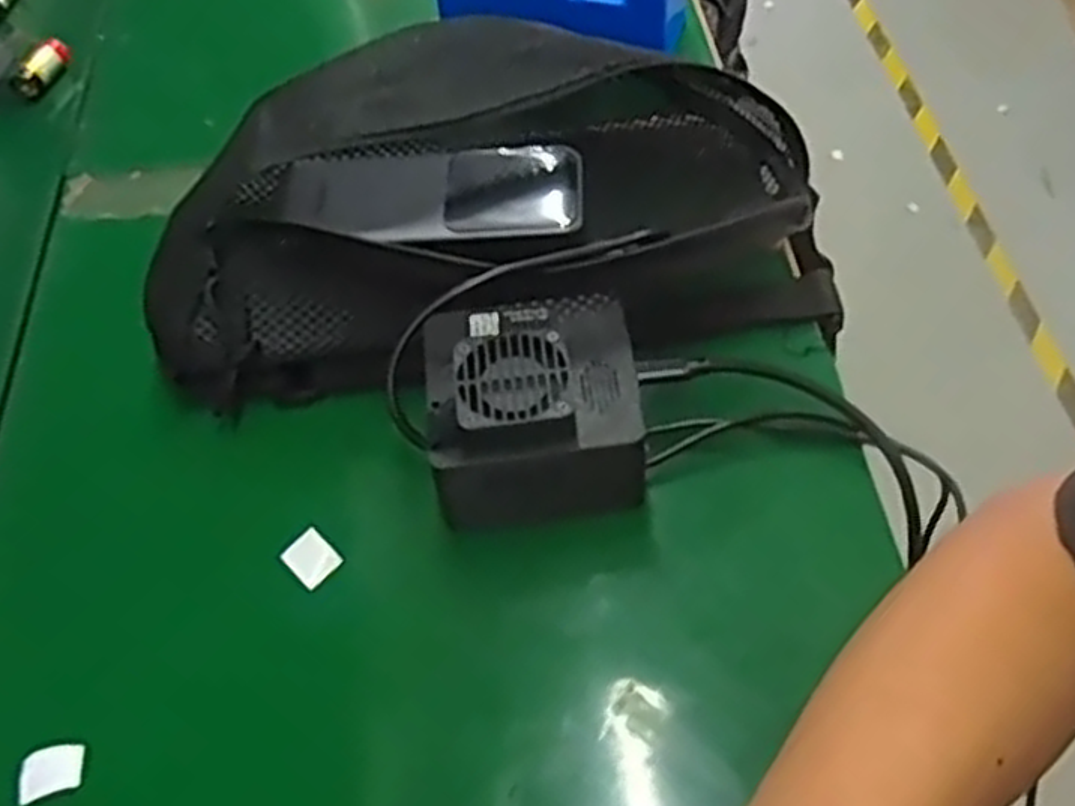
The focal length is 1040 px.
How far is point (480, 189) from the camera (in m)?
0.413
